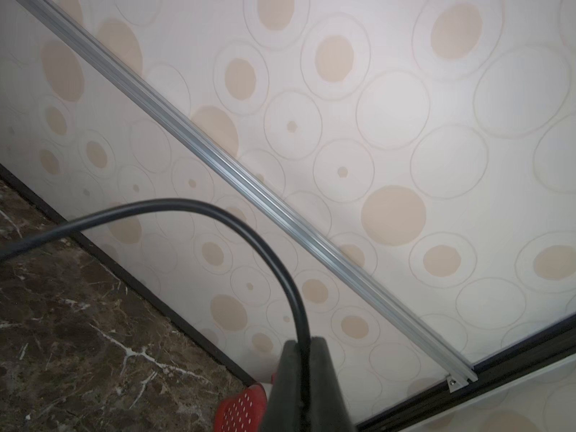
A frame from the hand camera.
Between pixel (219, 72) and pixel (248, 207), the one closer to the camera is pixel (219, 72).
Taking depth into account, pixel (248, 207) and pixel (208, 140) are 14cm apart.
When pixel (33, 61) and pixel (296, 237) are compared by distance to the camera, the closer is pixel (296, 237).
